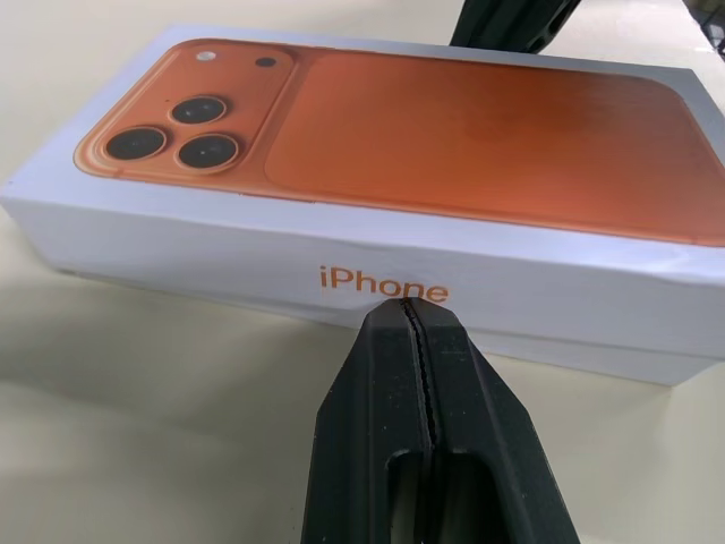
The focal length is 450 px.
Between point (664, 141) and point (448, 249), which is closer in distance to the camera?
point (448, 249)

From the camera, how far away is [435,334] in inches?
2.99

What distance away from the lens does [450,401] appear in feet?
0.203

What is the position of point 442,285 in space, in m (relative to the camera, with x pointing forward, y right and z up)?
(0.094, 0.017, -0.002)

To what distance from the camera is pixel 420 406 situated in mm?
62

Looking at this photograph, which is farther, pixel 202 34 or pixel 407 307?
pixel 202 34

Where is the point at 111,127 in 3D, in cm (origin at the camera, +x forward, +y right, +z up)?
(11.5, -6.5, 3.8)

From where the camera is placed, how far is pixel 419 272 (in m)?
0.093

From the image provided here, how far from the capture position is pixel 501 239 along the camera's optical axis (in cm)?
8.8

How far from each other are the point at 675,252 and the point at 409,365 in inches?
2.37

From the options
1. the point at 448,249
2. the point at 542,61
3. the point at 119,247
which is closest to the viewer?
the point at 448,249

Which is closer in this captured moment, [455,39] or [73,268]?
[73,268]

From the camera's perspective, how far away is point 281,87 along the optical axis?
4.95 inches

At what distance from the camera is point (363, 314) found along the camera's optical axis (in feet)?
0.356

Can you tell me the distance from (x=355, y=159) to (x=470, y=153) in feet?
0.090

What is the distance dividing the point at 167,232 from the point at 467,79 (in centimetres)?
9.3

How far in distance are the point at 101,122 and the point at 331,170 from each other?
0.065 metres

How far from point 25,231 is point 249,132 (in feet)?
0.199

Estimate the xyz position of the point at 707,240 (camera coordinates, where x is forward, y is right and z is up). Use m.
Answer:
(0.089, 0.069, 0.006)

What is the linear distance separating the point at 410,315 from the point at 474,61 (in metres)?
0.092

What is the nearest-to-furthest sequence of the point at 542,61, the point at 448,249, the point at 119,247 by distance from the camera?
the point at 448,249
the point at 119,247
the point at 542,61

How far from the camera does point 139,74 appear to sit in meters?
0.133

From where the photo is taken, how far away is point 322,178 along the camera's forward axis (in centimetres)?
10.1
